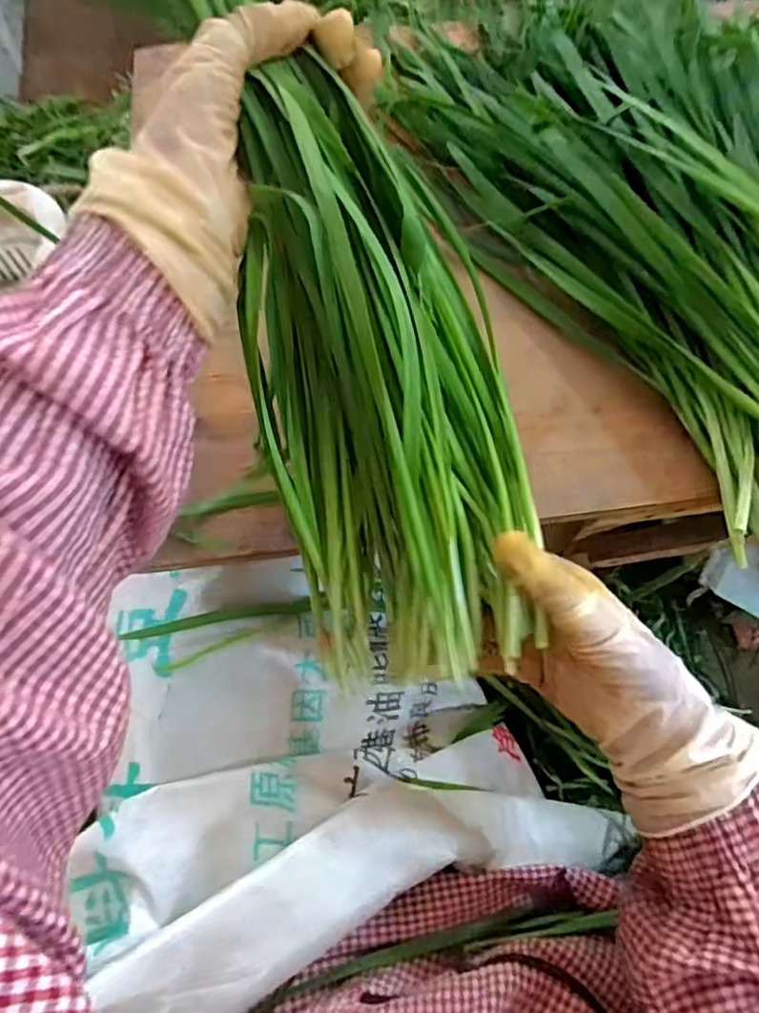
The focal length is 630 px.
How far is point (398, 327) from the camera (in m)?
0.255
